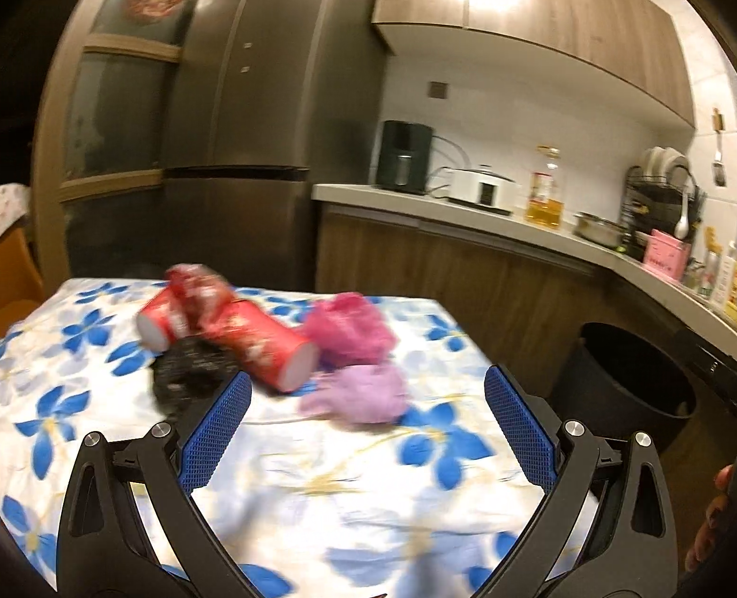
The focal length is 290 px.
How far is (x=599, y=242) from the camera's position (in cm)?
88.7

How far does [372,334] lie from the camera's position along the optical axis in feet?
0.976

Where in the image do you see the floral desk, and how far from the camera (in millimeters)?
(323,499), 157 millimeters

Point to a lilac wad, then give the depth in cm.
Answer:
[366,393], 20.7 cm

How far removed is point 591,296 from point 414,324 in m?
0.689

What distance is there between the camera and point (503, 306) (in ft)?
2.676

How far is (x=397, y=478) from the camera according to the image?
18.1 cm

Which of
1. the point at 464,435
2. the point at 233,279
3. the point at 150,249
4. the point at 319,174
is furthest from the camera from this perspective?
the point at 150,249

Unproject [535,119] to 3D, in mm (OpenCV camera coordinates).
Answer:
(784, -836, 981)

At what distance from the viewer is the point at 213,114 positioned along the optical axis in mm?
722

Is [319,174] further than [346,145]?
No

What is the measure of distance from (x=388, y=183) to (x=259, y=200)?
0.503 meters

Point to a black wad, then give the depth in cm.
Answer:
[191,372], 17.3 cm

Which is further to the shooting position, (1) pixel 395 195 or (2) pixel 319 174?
(2) pixel 319 174

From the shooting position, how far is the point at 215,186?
0.817 metres

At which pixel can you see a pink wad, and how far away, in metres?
(351, 328), 0.262 metres

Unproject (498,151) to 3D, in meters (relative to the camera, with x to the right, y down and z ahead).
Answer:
(0.598, -0.675, 1.097)

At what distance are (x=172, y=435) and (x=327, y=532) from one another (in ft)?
0.438

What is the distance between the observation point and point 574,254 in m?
0.675

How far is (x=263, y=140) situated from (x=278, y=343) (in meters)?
0.739

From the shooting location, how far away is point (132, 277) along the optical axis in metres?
0.967
